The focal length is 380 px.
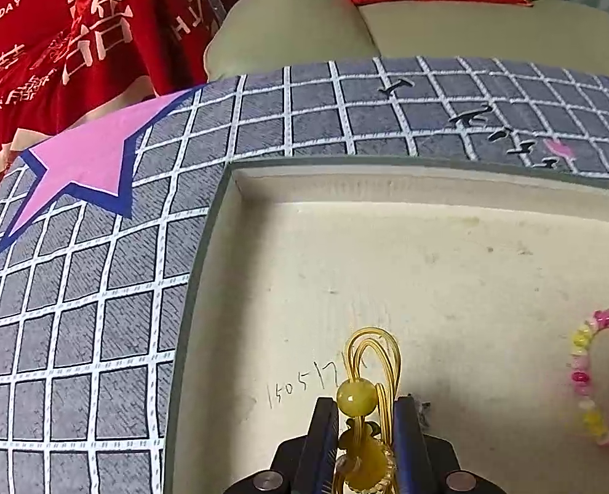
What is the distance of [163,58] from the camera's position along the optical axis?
1.996 ft

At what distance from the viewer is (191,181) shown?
242 mm

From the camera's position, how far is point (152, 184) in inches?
9.79

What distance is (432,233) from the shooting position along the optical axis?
0.193 metres

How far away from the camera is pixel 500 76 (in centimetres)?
28.3

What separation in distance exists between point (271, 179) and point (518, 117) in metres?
0.196

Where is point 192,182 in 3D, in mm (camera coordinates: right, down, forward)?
(-74, -44, 241)

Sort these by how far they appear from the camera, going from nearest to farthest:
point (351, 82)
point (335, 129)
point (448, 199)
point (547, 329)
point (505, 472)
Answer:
point (505, 472) < point (547, 329) < point (448, 199) < point (335, 129) < point (351, 82)

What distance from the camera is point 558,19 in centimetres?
59.1

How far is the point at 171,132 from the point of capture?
0.281 meters

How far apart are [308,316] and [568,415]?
0.132 meters

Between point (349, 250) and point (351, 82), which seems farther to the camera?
point (351, 82)

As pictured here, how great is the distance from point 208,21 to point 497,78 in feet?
1.782

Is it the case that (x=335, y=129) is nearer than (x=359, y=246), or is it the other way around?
(x=359, y=246)

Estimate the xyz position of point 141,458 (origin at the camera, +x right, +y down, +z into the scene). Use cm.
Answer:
(-8.3, 9.6, 15.0)

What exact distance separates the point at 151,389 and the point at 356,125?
0.206 meters

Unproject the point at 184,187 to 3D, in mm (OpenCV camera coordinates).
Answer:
(-79, -41, 240)

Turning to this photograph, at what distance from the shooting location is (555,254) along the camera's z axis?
17.7 cm

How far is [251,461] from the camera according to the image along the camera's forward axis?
0.141 meters

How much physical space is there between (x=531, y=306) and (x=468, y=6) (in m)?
0.738

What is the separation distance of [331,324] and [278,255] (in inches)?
1.88

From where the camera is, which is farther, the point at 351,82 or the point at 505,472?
the point at 351,82

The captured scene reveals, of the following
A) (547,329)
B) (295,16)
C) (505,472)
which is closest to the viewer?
(505,472)
